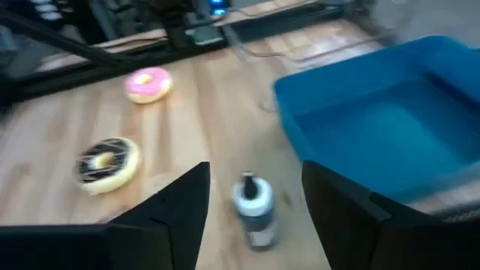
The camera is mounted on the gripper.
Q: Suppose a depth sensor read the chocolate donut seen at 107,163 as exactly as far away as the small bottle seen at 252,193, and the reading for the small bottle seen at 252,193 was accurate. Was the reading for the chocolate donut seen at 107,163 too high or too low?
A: too low
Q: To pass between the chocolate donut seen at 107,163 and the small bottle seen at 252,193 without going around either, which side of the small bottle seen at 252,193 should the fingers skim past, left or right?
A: left
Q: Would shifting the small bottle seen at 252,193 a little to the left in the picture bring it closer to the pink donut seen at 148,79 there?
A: yes
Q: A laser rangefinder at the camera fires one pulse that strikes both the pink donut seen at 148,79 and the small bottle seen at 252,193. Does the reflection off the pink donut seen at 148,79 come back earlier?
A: no
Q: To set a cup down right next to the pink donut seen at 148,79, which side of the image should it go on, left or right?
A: left
